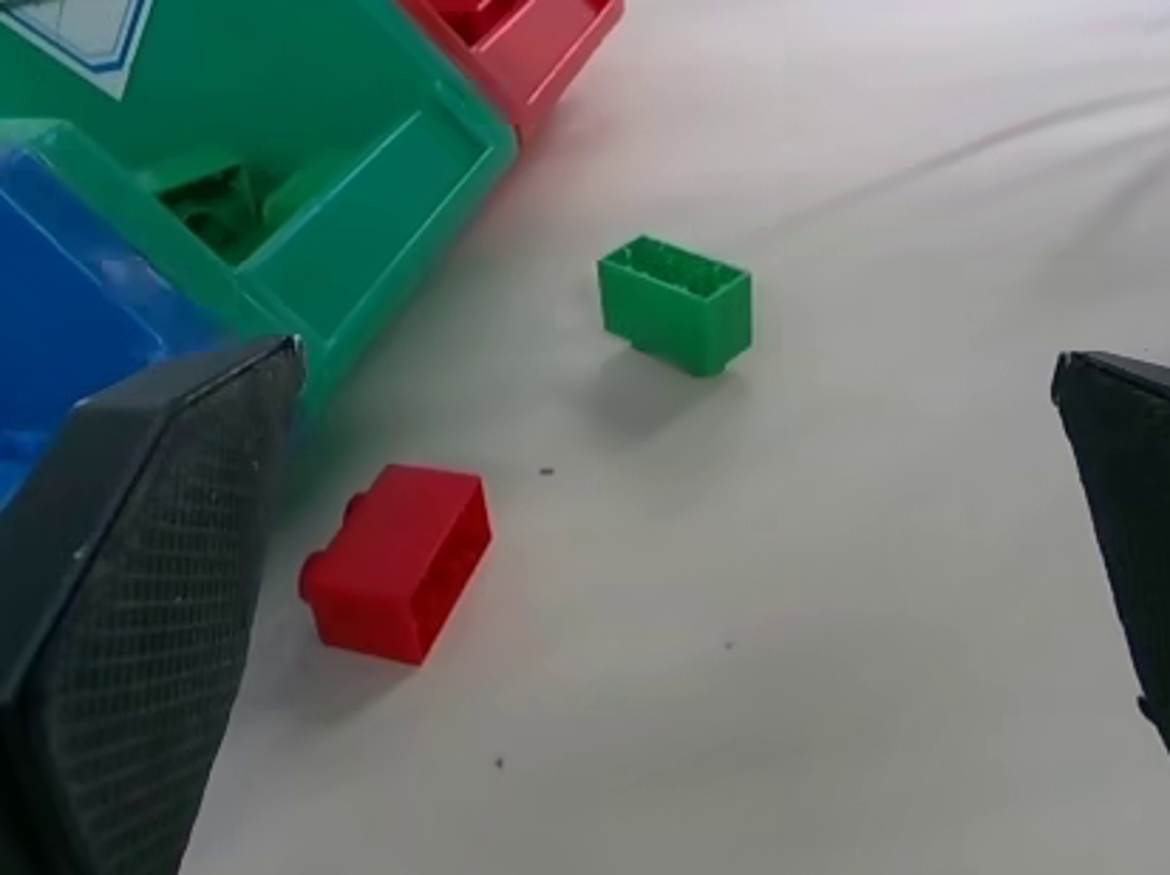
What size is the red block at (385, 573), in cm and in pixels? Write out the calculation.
Real size ≈ 3.5 cm
Edge pixels: (344, 647), (443, 472)
Size in the image = √((443 - 344)² + (647 - 472)²) = 201 px
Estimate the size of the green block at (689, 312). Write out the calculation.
Real size ≈ 3.7 cm
Edge pixels: (602, 281), (751, 334)
Size in the image = √((751 - 602)² + (334 - 281)²) = 158 px
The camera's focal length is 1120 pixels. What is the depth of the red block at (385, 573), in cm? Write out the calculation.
Depth = focal length × real size / size in the image = 1120 × 3.5 / 201 = 19.5 cm
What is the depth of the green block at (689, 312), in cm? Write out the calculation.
Depth = focal length × real size / size in the image = 1120 × 3.7 / 158 = 26.2 cm
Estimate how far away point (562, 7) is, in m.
0.36
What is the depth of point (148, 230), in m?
0.19
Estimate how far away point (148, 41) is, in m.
0.32
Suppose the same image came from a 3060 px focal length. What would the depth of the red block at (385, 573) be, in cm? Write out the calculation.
Depth = focal length × real size / size in the image = 3060 × 3.5 / 201 = 53.3 cm
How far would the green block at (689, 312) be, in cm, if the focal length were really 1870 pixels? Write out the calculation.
Depth = focal length × real size / size in the image = 1870 × 3.7 / 158 = 43.8 cm
